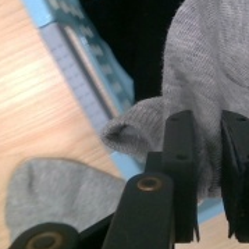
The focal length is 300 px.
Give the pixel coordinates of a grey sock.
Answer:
[244,75]

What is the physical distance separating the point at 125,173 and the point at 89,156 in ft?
0.301

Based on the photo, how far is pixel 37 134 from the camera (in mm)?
271

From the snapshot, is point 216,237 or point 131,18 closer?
point 131,18

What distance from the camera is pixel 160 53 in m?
0.229

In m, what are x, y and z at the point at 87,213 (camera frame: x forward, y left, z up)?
(0.278, 0.032, -0.079)

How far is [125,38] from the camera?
0.230 metres

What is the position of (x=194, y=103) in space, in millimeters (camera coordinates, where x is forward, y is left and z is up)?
(111, -26, 8)

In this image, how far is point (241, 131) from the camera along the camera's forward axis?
3.52 inches

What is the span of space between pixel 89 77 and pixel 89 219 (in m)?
0.149

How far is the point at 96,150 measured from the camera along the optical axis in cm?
26.9

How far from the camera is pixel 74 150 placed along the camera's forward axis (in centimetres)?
27.1

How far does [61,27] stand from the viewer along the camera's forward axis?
0.176 meters

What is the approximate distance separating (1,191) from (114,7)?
0.184 meters

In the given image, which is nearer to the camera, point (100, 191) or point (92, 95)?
point (92, 95)

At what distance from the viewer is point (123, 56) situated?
23.5 cm

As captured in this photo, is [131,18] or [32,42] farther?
[32,42]

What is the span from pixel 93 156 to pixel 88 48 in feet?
0.335
